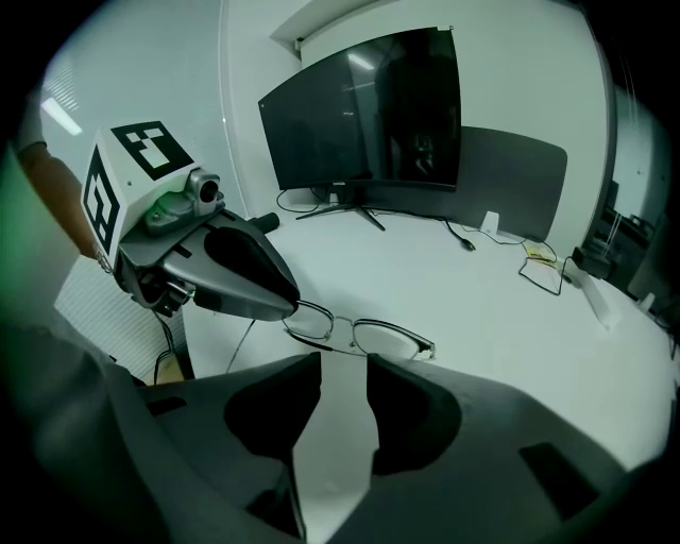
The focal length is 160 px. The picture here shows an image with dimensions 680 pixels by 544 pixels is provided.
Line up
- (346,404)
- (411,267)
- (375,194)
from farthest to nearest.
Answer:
(375,194) → (411,267) → (346,404)

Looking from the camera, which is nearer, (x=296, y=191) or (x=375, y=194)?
(x=375, y=194)

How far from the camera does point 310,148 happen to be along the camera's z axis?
1.387ft

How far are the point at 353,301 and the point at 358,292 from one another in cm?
1.8

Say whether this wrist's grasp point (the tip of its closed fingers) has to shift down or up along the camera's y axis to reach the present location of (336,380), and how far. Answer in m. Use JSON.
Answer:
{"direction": "down", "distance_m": 0.045}

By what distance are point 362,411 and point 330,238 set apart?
1.150ft

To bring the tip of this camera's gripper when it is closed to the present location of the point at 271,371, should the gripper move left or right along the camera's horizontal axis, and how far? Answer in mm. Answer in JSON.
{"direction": "left", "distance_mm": 26}

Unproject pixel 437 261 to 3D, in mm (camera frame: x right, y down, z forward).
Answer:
(170, -21, 265)

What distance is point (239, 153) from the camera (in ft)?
1.914

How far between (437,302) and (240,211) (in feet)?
2.903

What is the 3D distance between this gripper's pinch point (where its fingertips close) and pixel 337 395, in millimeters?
54

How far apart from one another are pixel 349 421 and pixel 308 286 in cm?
18.9

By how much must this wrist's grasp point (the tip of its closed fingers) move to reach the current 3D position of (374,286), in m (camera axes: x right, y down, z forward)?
(0.054, -0.034, 0.128)

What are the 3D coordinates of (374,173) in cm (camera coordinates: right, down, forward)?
(8.4, -26.2, 37.8)

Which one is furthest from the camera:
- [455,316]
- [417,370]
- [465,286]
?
[465,286]

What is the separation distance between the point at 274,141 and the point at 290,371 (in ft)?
2.318

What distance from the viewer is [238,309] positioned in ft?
0.355

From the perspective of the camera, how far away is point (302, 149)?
44.0 centimetres

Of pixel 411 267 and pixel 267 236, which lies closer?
pixel 411 267

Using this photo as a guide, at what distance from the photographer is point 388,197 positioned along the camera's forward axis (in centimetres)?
49.2

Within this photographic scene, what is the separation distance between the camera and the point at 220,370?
0.141 m

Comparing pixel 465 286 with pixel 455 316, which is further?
pixel 465 286

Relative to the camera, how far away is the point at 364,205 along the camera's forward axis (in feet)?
1.868

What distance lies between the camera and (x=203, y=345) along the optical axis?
0.167 metres

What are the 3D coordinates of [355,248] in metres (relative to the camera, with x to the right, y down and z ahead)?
(0.027, -0.054, 0.337)

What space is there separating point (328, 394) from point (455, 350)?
13.2 centimetres

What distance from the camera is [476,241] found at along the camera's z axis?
0.312 metres
